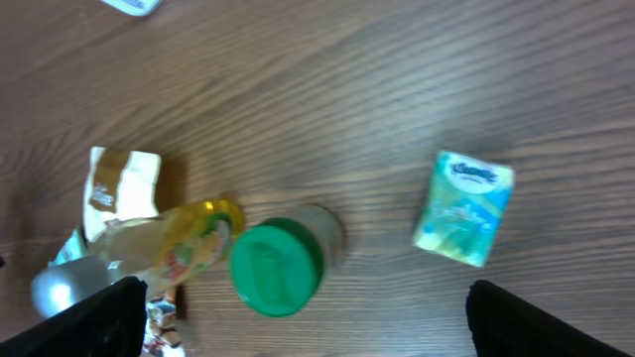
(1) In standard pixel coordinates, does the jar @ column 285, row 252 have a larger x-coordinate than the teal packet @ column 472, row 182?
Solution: no
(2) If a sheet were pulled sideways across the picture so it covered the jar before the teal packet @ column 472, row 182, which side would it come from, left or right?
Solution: left
